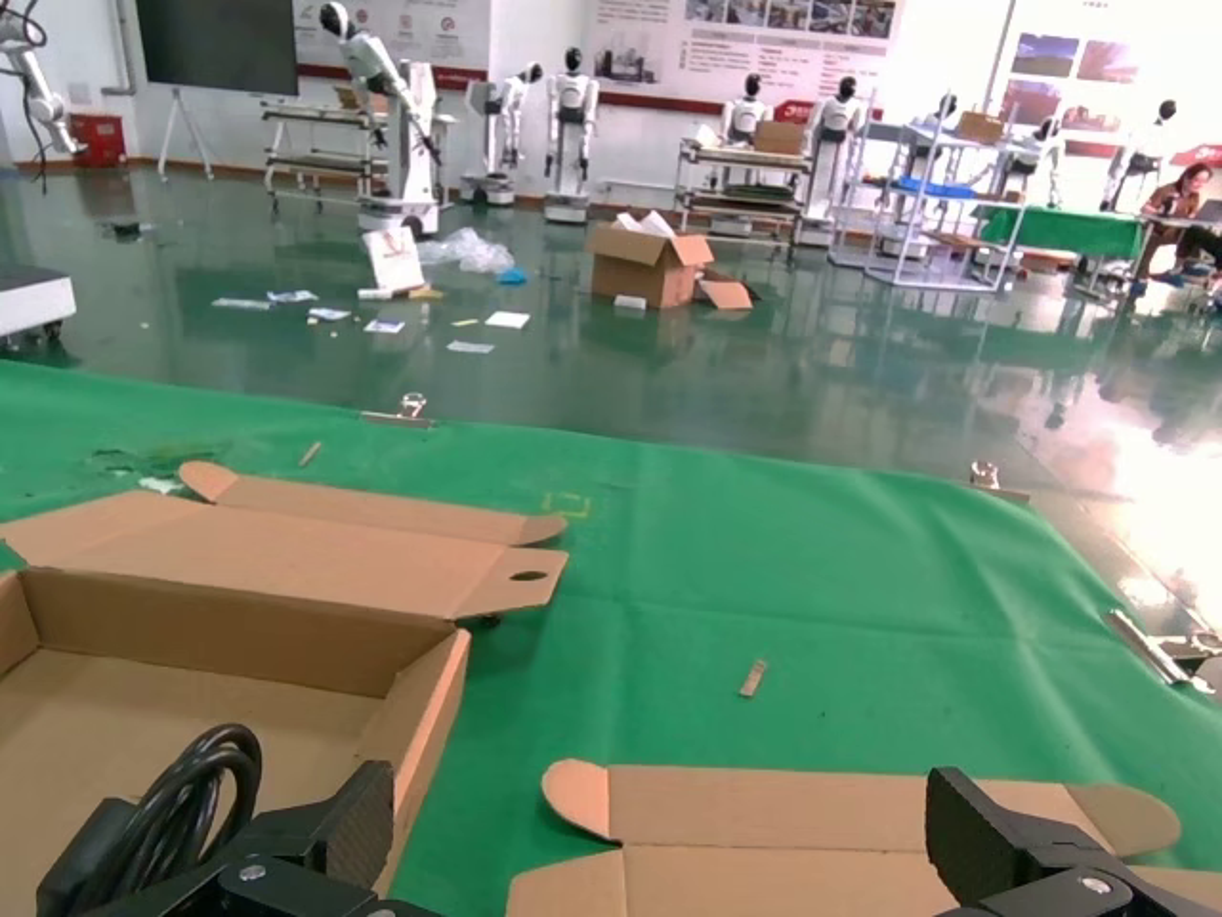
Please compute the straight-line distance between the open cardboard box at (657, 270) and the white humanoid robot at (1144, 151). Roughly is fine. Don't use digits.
three hundred fifty-five centimetres

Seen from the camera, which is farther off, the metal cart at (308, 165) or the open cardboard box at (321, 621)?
the metal cart

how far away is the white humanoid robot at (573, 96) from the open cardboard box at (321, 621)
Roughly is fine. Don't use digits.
six hundred thirty-one centimetres

